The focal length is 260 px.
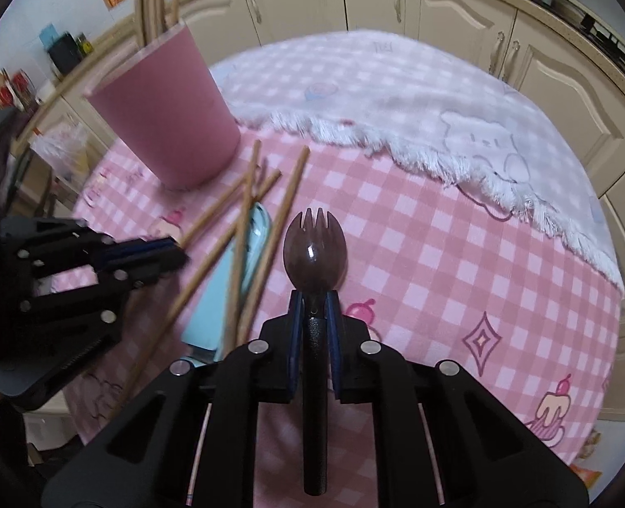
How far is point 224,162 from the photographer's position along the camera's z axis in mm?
177

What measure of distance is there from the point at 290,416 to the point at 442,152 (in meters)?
0.19

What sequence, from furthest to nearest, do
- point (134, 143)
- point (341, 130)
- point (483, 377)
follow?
point (341, 130) > point (134, 143) > point (483, 377)

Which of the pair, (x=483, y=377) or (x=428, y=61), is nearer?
(x=483, y=377)

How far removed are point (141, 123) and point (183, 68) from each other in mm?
41

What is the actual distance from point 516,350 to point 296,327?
5.02 inches

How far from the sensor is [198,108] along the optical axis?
0.433 feet

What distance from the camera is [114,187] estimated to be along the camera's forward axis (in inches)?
7.94

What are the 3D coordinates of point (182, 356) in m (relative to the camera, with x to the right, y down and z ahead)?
(-0.080, 0.065, 0.134)

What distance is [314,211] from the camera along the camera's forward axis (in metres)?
0.15

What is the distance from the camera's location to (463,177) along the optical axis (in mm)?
137

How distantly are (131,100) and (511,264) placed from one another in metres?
0.24

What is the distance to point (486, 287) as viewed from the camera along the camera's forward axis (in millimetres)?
121

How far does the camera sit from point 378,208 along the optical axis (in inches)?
5.81

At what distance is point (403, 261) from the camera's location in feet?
0.44

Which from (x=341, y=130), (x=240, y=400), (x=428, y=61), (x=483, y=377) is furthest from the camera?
(x=428, y=61)

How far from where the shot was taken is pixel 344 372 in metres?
0.07

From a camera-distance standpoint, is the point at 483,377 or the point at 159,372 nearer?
the point at 483,377

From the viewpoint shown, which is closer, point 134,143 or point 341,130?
point 134,143

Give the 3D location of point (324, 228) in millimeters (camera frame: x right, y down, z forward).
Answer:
(6, -13, 132)

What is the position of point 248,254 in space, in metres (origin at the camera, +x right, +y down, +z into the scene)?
(-0.037, 0.000, 0.147)

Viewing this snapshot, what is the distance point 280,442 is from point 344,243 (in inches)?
4.64

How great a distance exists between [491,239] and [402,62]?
0.645 ft
